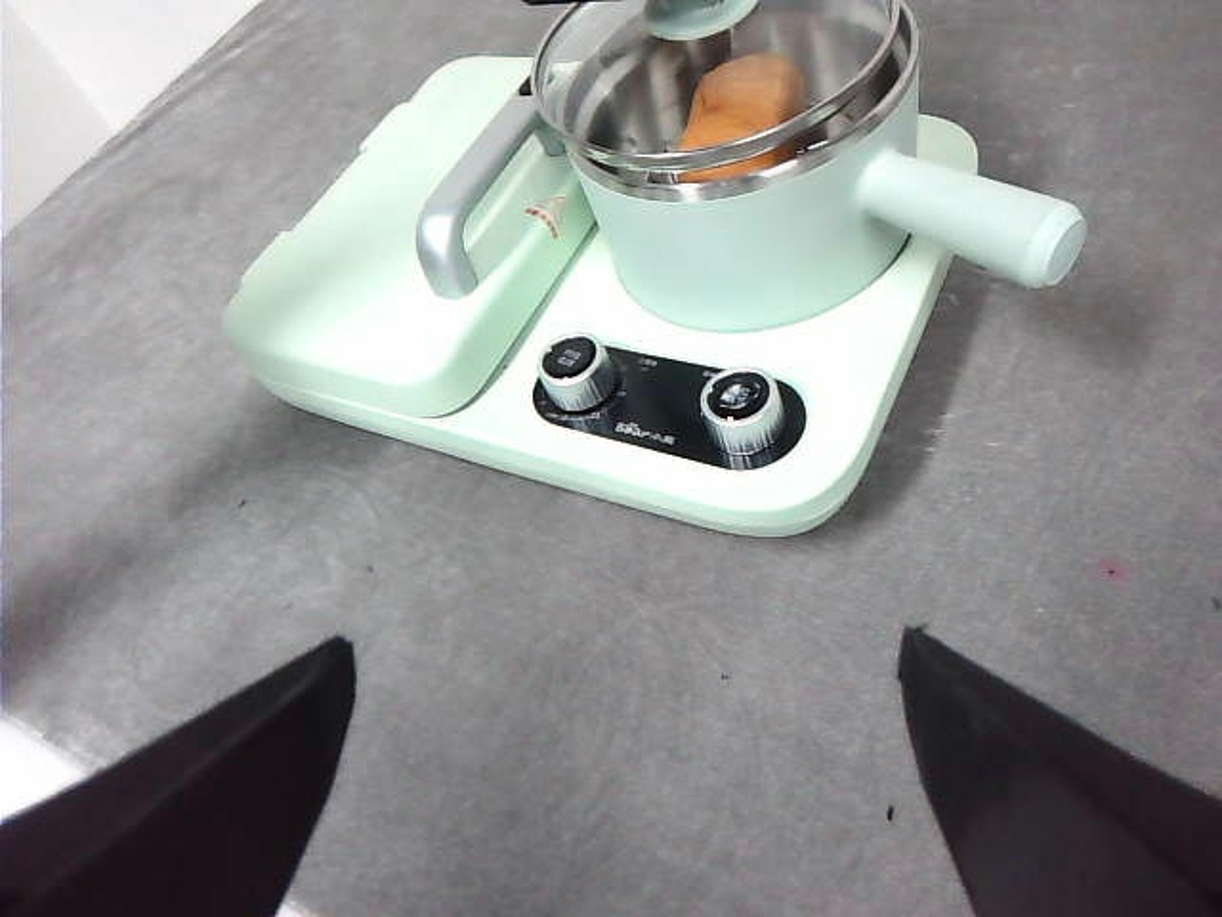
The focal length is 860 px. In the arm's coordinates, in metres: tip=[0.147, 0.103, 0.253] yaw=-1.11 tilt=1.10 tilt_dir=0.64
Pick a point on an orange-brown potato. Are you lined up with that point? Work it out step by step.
Orange-brown potato: at (743, 100)
Going straight down, the gripper lands: below the picture
Gap right in the picture ≈ 0.021 m
Gap up in the picture ≈ 0.302 m
Picture right, in the arm's axes = (cos(yaw), sin(yaw)) = (cos(-1.11), sin(-1.11)) = (0.445, -0.896)
Picture up, in the arm's axes = (-sin(yaw), cos(yaw)) = (0.896, 0.445)
Move = gap right × picture right + gap up × picture up = 0.021 × (0.445, -0.896) + 0.302 × (0.896, 0.445) = (0.280, 0.116) m
Target = tip + move = (0.147, 0.103) + (0.280, 0.116) = (0.427, 0.219) m
Distance to move = √(0.280² + 0.116²) = 0.303 m
Lined up (within 0.02 m)? 0.303 ≥ 0.02, so no
